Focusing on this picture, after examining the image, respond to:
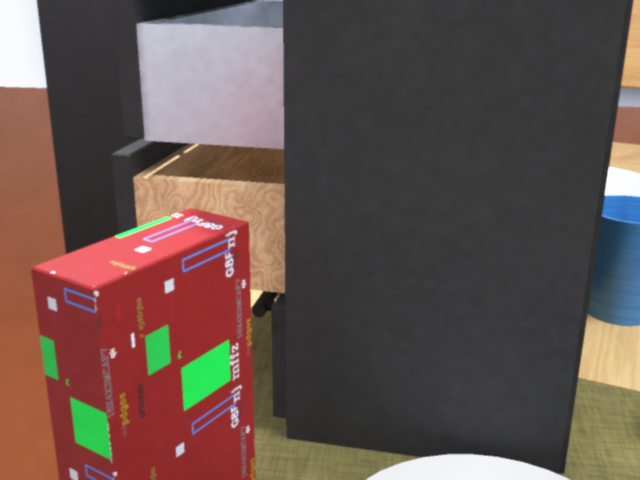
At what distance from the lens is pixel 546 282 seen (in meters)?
0.417

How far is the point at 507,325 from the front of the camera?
43.1 centimetres

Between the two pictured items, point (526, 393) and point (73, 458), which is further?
point (526, 393)

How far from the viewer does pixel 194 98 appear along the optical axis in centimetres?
43.7

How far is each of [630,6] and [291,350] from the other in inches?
10.40

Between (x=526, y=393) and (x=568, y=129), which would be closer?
(x=568, y=129)

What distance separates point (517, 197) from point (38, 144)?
379.2 cm

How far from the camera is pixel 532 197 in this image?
403 mm

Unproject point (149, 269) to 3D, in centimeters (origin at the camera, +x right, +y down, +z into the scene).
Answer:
(-6.9, 1.2, 31.0)

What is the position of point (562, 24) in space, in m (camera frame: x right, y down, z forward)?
(0.118, -0.104, 0.371)

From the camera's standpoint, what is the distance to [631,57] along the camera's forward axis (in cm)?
190.3

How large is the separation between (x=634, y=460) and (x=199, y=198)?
1.023 feet

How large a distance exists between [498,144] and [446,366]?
13.5 centimetres

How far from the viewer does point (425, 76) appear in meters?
0.394

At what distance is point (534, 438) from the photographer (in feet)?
1.482

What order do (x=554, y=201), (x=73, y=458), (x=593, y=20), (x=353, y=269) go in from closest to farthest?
(x=73, y=458), (x=593, y=20), (x=554, y=201), (x=353, y=269)

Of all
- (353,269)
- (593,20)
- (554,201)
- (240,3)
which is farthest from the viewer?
(240,3)

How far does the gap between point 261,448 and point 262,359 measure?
0.369ft

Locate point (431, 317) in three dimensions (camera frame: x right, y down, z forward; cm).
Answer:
(6.4, 4.4, 43.9)

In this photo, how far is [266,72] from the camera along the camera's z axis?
1.387ft

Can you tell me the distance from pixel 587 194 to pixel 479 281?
0.244 feet

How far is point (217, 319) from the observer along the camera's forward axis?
355 millimetres

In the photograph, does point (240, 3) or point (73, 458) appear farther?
point (240, 3)
